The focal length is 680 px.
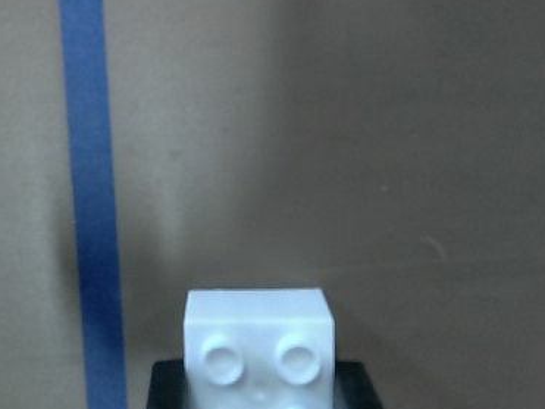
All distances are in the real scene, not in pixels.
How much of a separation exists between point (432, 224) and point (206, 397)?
66 millimetres

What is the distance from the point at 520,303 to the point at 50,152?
4.69 inches

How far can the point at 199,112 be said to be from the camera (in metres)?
0.16

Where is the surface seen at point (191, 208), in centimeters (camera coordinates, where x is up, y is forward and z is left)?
(-0.1, 16.4, 1.9)

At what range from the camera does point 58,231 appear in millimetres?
163

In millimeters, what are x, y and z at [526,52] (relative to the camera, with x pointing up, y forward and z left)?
(35, 159, -58)

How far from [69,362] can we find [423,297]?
8.9cm

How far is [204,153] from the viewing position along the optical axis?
0.527ft

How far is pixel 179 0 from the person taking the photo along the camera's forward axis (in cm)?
15.2

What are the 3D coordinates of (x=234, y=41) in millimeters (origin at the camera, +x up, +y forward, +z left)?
(38, 155, 9)

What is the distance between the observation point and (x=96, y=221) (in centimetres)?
16.3

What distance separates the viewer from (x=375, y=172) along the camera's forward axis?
164 mm

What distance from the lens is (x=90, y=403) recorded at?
6.84 inches

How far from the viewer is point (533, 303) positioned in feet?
0.57

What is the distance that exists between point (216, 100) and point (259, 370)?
61mm

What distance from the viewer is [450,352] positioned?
6.89 inches

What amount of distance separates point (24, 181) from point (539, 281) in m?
0.13

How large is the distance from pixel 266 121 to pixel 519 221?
6.5 centimetres
